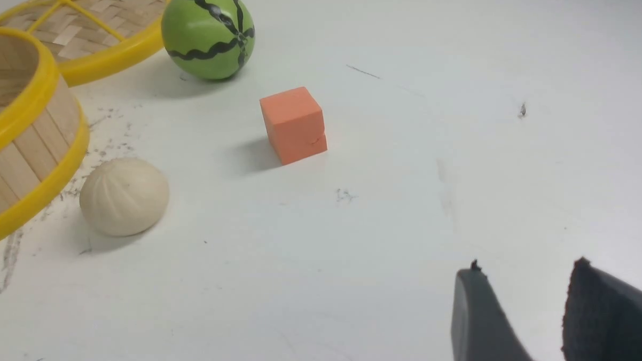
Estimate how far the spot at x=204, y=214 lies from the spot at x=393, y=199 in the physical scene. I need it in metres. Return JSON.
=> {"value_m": 0.122}
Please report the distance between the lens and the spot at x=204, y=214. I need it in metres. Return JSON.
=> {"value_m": 0.316}
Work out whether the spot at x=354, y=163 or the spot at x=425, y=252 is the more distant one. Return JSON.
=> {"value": "spot at x=354, y=163"}
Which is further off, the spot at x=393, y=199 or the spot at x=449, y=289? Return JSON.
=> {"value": "spot at x=393, y=199"}
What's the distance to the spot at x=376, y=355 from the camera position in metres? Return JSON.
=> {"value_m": 0.233}
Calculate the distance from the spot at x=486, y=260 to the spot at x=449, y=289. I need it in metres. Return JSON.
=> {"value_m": 0.029}
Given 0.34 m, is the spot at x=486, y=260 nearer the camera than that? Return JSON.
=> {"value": true}
